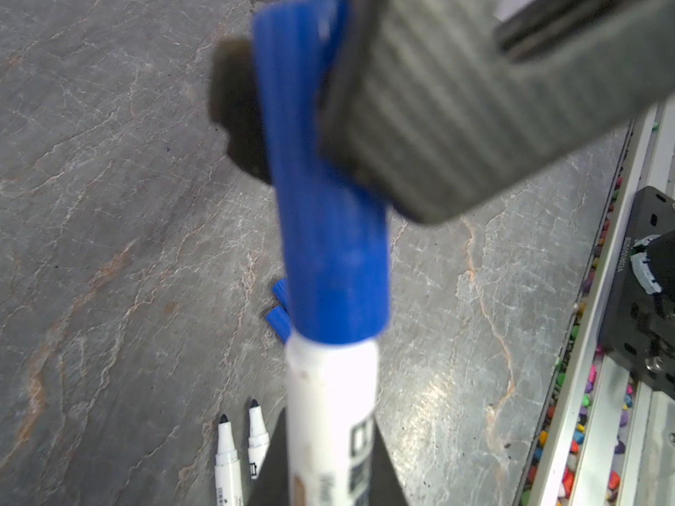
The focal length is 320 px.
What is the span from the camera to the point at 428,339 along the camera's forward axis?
0.241 metres

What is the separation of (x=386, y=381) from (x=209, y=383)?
116 millimetres

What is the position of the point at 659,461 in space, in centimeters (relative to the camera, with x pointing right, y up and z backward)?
(22.8, -13.8, -24.4)

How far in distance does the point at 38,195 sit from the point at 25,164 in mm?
29

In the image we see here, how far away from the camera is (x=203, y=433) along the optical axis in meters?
0.187

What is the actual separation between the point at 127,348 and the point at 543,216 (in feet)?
1.174

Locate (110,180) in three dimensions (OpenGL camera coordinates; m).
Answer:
(-0.174, 0.052, -0.232)

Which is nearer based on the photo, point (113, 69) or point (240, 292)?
point (240, 292)

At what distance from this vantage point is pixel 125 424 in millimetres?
180

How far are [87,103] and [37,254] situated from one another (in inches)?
5.10

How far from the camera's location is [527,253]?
0.957 feet

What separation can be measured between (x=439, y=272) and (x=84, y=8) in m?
0.407

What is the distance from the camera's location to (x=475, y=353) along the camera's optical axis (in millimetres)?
245

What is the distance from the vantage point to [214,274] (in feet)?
0.732

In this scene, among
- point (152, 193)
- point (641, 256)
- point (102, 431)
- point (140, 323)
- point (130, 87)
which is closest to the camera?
point (102, 431)

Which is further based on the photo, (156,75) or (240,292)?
(156,75)

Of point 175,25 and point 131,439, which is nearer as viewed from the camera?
point 131,439

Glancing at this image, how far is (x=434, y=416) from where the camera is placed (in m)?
0.221

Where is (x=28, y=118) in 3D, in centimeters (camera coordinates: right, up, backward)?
(-24.6, 10.0, -23.6)

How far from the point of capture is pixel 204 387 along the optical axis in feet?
0.644

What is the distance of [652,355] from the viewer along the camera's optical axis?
269 mm

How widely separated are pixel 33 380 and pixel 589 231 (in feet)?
1.474

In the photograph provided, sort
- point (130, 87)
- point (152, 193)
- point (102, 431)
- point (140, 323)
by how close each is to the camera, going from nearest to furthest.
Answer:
1. point (102, 431)
2. point (140, 323)
3. point (152, 193)
4. point (130, 87)
